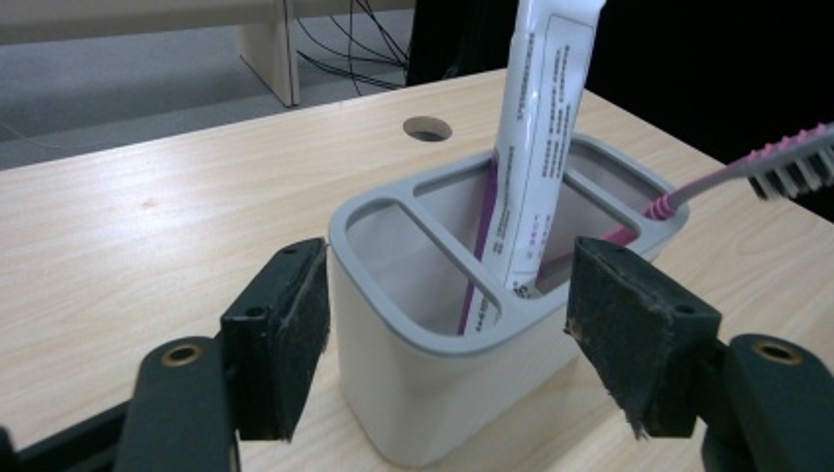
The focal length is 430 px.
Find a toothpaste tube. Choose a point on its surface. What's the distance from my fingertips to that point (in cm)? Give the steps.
Where the fingertips would meet: at (453, 264), depth ≈ 11.4 cm
Toothpaste tube: at (551, 44), depth ≈ 16.8 cm
Forward = object depth - fingertip depth = 16.8 - 11.4 = 5.4 cm
Right of the fingertips ≈ 4.4 cm
Down from the fingertips ≈ -8.3 cm
Total distance = sqrt(forward^2 + right^2 + down^2) = sqrt(5.4^2 + 4.4^2 + (-8.3)^2) = 10.8 cm
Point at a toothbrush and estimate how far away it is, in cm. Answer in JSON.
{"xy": [785, 170], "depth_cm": 14.2}
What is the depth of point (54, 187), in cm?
30.5
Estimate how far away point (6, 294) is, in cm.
23.9
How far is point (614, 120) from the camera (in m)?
0.477
